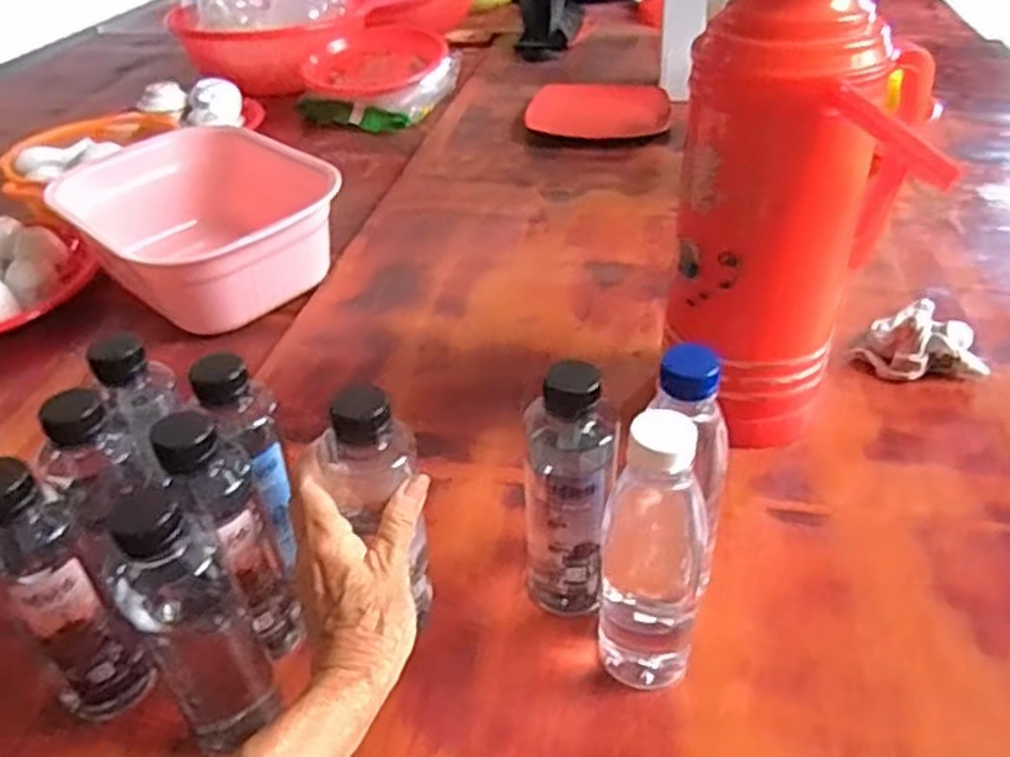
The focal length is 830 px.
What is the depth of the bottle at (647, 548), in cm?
45.0
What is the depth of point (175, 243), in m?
0.857
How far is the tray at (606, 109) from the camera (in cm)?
116.7
